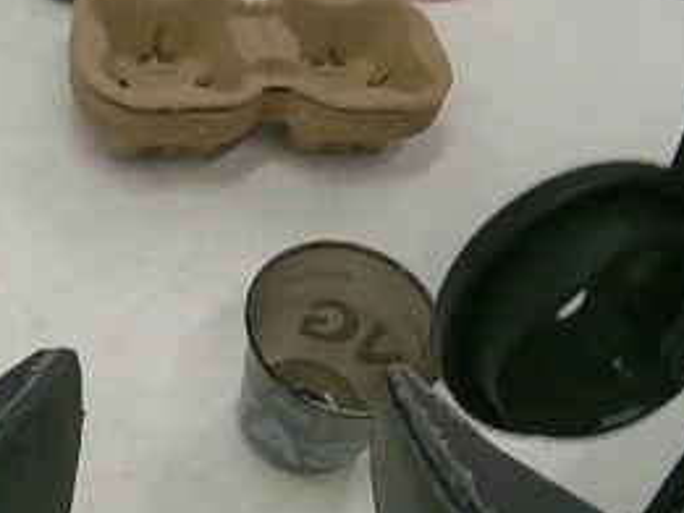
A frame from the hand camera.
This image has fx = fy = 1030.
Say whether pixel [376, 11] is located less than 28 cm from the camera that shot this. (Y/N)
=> N
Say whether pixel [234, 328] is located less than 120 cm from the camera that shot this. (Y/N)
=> Y
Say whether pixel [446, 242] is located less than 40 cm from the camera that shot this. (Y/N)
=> N
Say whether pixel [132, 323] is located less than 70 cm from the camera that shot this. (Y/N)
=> Y
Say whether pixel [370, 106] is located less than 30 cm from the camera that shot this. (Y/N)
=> N
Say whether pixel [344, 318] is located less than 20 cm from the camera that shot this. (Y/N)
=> N
